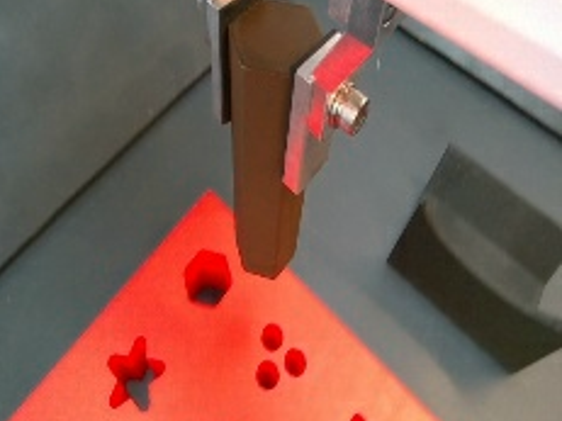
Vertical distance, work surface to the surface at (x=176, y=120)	0.000 m
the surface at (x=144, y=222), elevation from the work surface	0.000 m
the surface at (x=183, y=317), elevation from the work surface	0.049 m
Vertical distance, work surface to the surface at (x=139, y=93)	0.024 m
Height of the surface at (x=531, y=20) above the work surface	0.272 m
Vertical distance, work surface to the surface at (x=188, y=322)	0.049 m
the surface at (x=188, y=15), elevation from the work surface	0.041 m
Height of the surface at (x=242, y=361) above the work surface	0.049 m
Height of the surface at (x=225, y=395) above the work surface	0.049 m
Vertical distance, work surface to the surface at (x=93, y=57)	0.059 m
